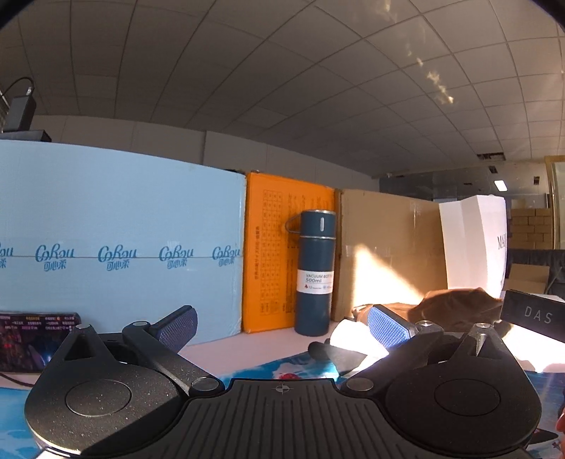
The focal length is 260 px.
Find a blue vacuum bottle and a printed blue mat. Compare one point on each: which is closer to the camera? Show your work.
Blue vacuum bottle: at (314, 275), depth ≈ 42.9 cm
Printed blue mat: at (268, 367), depth ≈ 30.1 cm
Comparison: 30.1 < 42.9
Closer: printed blue mat
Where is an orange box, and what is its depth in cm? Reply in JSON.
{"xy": [272, 254], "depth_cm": 45.6}
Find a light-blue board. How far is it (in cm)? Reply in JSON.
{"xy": [117, 254], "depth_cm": 27.5}
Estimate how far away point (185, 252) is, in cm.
34.7
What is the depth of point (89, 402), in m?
0.042
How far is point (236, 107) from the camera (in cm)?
300.7
